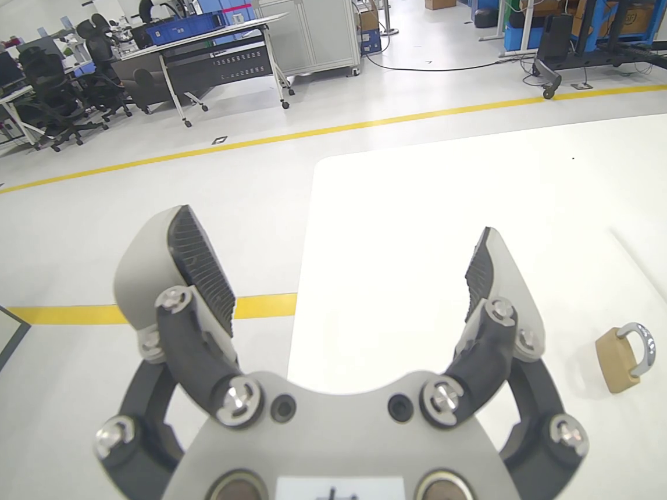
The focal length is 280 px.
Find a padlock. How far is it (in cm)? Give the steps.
Pixel: (619, 367)
Edge pixels: (616, 327), (638, 383)
Span in the image = sqrt((638 - 616)^2 + (383 - 327)^2) = 60 px
True span: about 4.3 cm
Distance from the camera = focal length * true span / span in the image = 280 * 4.3 / 60 = 20.1 cm
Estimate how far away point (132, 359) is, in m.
0.952
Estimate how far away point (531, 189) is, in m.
0.376
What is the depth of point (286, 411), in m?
0.060
